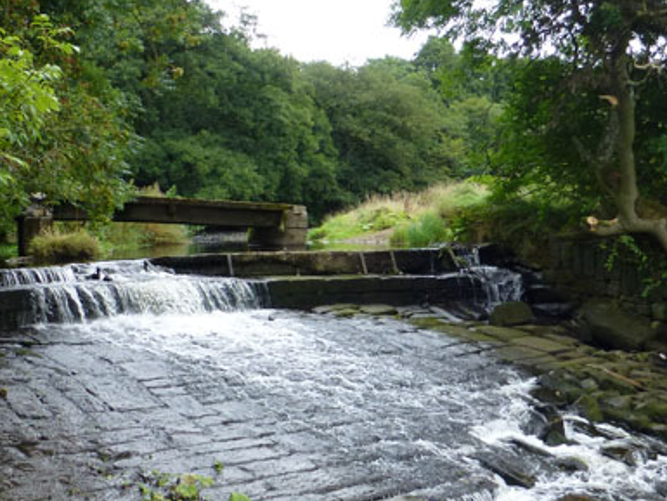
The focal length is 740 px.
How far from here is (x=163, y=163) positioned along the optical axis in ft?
99.7

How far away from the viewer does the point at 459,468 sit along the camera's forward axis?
541cm

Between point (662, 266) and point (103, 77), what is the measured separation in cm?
783

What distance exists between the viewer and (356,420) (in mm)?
6406

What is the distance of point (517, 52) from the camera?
9508mm

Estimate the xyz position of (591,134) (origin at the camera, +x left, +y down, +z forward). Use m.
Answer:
(-3.65, -1.64, 10.07)

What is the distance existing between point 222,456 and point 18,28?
15.6 ft

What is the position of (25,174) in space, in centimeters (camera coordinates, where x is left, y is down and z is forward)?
(297, -76, 754)

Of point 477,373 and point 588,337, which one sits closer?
point 477,373

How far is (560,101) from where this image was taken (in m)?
9.80

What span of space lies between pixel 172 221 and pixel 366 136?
2130 centimetres

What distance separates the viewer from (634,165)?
9.49 metres

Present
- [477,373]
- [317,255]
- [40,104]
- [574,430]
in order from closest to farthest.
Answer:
[40,104], [574,430], [477,373], [317,255]

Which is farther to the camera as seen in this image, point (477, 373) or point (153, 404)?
point (477, 373)

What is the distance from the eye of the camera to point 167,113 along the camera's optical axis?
32574mm

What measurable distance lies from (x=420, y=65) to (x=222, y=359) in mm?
42969

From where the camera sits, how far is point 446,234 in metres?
15.1

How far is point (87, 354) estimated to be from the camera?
819 centimetres

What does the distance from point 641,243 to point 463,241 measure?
4664 mm

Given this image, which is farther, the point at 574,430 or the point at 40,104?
the point at 574,430

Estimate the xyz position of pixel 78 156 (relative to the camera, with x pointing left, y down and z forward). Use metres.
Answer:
(2.53, -0.96, 7.72)

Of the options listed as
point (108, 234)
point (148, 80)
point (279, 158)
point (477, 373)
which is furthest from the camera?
point (279, 158)

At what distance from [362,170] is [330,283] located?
1007 inches
